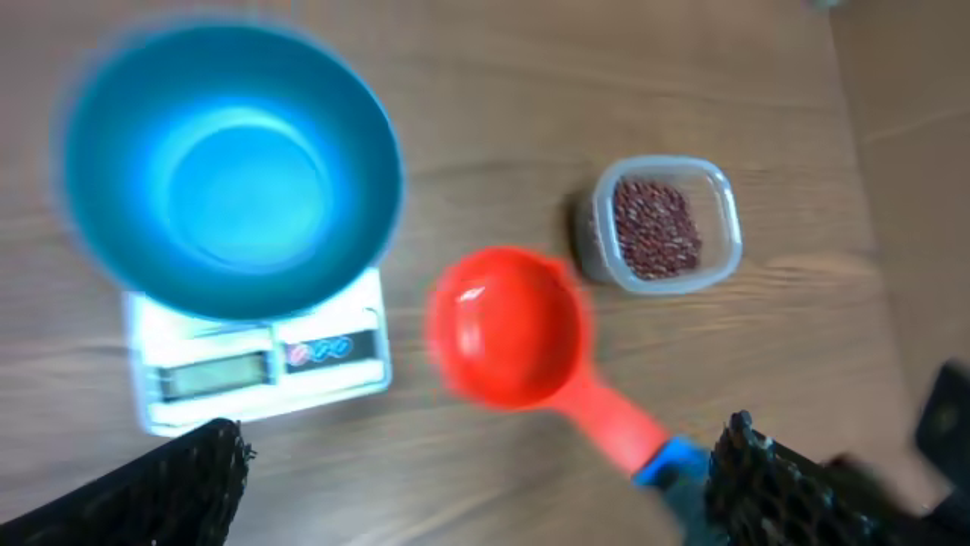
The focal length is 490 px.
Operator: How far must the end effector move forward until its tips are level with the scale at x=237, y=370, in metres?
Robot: Approximately 0.190m.
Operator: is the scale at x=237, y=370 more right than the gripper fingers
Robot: No.
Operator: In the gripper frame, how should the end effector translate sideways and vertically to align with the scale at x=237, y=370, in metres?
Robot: Move 0.164m left and 0.126m down.
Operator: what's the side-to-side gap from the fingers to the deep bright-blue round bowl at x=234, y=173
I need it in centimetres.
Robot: 16.5cm left.
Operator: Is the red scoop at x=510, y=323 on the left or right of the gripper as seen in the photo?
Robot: Going by the photo, right.
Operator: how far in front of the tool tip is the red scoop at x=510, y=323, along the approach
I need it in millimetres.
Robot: Approximately 105mm.
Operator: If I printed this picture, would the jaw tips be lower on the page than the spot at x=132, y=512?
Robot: No.
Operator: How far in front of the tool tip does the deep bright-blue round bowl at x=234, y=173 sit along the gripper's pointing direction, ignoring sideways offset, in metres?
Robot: Still 0.244m.
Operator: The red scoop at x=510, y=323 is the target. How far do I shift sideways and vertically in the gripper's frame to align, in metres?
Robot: Move 0.010m right and 0.037m down.
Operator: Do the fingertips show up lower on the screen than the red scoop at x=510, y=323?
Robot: Yes.
